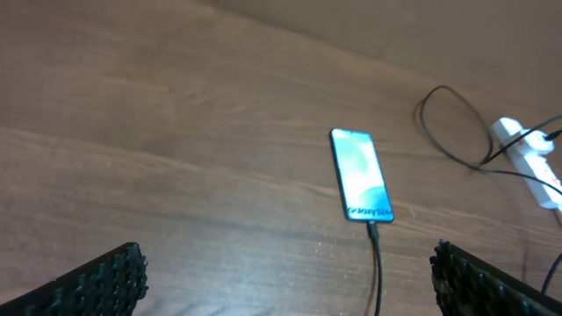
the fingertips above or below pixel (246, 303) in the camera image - Above
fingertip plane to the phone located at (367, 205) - 26.4 centimetres
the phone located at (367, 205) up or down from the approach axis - Down
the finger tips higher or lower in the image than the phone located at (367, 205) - Lower
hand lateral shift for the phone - Right 12.2 centimetres
